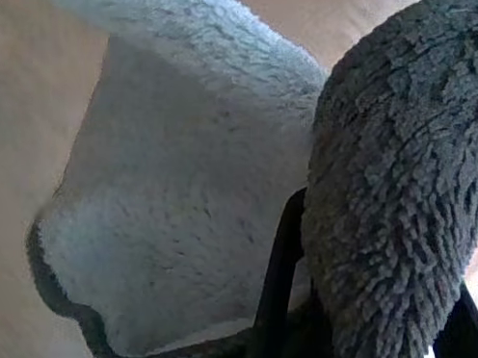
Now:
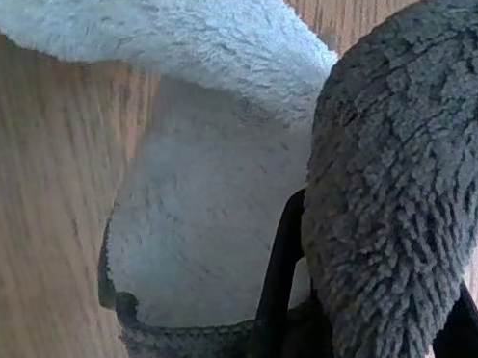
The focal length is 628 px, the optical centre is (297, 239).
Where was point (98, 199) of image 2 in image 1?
out of view
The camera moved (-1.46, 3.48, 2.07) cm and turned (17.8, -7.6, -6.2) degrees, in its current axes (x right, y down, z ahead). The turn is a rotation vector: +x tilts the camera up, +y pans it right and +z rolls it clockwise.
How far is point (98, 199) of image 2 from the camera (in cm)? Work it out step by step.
Same point in image 1: out of view, so can't triangulate
Depth ≈ 29.0 cm
